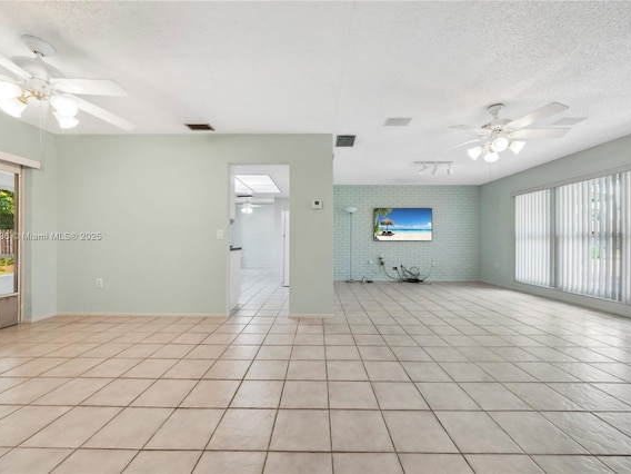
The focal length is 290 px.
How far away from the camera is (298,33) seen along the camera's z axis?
2212 mm

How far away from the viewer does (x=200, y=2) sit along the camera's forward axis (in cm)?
193

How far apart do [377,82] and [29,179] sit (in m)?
4.79

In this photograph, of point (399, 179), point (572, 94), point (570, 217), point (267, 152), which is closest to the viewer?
point (572, 94)

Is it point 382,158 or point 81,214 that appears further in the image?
point 382,158

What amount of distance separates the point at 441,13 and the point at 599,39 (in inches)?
52.4

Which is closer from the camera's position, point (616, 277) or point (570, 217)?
point (616, 277)

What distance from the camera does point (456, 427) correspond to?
1.77 m

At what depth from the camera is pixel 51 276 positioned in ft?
13.9

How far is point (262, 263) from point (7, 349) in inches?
326

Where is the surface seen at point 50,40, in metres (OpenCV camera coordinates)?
(-2.09, -1.55, 2.28)

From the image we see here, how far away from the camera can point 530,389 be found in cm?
223

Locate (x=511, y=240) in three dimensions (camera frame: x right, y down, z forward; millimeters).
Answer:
(4773, 91, 7067)

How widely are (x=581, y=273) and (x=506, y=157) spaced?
248 cm

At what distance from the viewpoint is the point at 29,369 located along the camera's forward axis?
251cm

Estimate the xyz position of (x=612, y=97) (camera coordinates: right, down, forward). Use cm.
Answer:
(323, -152, 316)

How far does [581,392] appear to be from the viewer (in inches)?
86.6

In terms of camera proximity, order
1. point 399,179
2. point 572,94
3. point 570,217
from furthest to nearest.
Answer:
1. point 399,179
2. point 570,217
3. point 572,94

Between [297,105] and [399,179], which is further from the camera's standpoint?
[399,179]

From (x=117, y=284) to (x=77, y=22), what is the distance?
3.42m

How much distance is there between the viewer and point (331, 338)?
3.36 m

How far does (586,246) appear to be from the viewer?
5153 mm

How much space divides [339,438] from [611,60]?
369 centimetres
